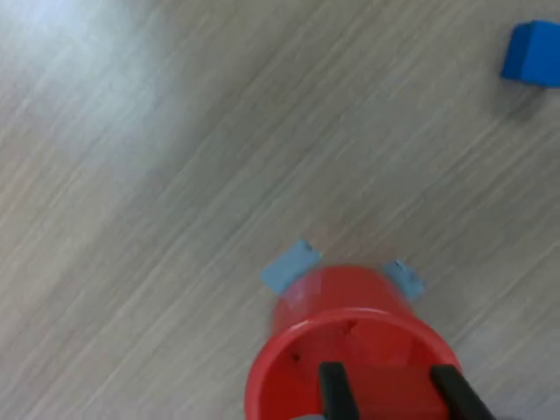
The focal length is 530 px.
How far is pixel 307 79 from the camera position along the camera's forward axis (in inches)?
10.48

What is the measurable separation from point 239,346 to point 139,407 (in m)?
0.072

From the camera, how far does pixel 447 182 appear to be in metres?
0.278

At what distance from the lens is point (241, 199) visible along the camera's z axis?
284 millimetres

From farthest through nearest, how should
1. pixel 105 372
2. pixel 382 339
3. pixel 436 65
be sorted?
pixel 105 372 → pixel 382 339 → pixel 436 65

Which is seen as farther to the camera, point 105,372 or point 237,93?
point 105,372

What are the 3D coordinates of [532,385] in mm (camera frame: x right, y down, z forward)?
(144, 99, 308)

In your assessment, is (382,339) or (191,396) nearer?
(382,339)

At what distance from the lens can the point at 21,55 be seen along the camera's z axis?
0.876 feet

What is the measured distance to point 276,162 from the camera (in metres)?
0.278

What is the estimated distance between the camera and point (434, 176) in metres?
0.277

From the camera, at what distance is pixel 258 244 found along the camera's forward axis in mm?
290

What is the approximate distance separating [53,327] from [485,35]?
276 millimetres

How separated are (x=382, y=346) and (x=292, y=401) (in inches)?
2.31

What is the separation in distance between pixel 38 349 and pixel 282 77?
207 mm

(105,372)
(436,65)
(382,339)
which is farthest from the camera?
(105,372)

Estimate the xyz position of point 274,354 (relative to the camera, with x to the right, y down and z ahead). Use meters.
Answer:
(-0.002, 0.060, 0.224)

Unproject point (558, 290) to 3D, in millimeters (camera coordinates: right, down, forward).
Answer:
(151, 42, 292)

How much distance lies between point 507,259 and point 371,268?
0.072 metres

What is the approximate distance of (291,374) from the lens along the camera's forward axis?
11.24 inches

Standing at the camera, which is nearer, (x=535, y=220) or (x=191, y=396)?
(x=535, y=220)

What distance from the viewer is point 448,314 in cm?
29.8

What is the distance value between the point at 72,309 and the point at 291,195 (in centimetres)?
14.0
